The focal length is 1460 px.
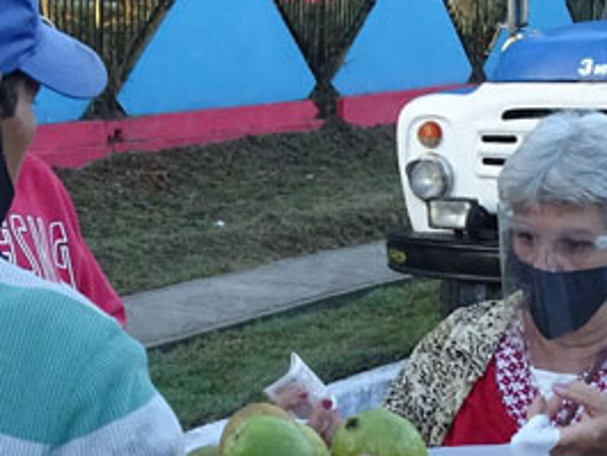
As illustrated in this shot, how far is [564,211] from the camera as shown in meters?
2.97

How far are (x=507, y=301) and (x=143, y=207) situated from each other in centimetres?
912

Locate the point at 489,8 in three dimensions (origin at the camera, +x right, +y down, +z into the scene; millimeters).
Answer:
(2364, -2796, 18902)

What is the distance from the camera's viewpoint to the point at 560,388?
2533mm

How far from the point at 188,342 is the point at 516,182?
5051 millimetres

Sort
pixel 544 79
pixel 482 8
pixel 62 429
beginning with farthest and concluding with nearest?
pixel 482 8 > pixel 544 79 > pixel 62 429

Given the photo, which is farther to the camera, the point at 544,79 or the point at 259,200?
the point at 259,200

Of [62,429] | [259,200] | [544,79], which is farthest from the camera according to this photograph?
[259,200]

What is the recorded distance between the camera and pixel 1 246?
3.15 meters

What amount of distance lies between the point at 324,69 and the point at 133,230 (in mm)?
5572

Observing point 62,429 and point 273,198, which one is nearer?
point 62,429

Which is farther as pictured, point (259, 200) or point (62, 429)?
point (259, 200)

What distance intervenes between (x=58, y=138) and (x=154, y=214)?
1.28 meters

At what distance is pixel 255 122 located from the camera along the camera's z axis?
1491 cm

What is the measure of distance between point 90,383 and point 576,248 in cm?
183

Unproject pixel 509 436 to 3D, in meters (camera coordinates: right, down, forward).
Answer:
(0.41, 0.42, 2.92)

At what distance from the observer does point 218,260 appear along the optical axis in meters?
10.3

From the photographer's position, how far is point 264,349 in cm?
778

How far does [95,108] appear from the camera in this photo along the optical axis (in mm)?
13353

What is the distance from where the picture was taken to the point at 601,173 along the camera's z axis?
9.66 feet

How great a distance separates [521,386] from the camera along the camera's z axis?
2.98 meters

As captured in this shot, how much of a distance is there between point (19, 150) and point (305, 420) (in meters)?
1.05

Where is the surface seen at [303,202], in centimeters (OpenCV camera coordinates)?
(0, -22, 1277)
